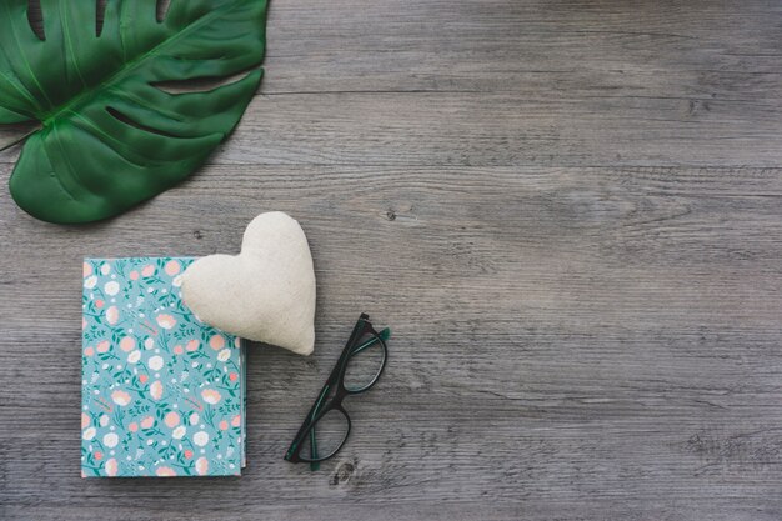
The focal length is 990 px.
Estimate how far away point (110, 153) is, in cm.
86.9
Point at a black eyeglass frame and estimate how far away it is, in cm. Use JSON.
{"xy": [339, 391], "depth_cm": 85.9}
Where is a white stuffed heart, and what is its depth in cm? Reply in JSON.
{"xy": [259, 286], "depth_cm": 82.3}
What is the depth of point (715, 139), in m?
0.88
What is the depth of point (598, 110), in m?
0.88
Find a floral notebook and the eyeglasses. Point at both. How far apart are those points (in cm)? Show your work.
Floral notebook: at (156, 377), depth ≈ 85.3 cm
Eyeglasses: at (336, 390), depth ≈ 86.3 cm
Gap in the image plane ≈ 15.5 cm
Depth gap = 86.3 − 85.3 = 1.0 cm
Total distance = √(gap in the image plane² + depth gap²) = √(15.5² + 1.0²) = 15.5 cm
